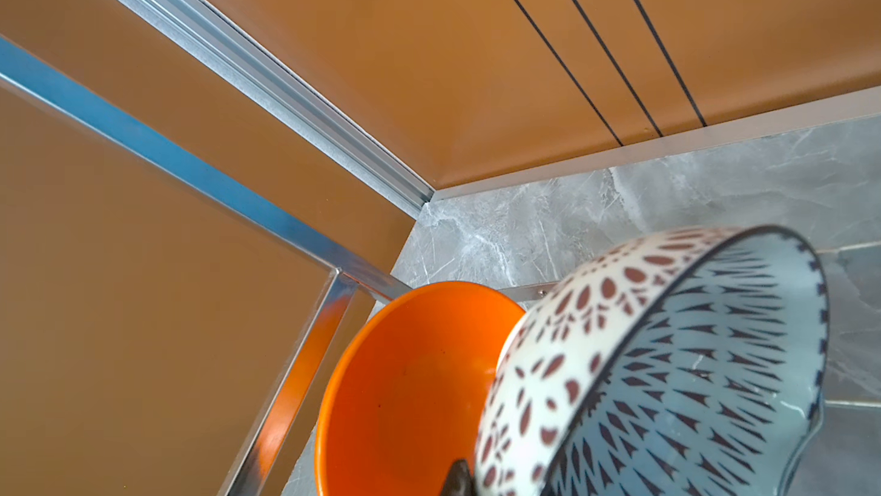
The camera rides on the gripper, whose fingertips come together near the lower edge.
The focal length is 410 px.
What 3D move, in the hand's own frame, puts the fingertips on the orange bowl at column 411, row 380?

left 1.4 inches, down 1.6 inches, forward 2.9 inches

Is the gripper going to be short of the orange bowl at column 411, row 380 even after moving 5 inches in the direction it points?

no

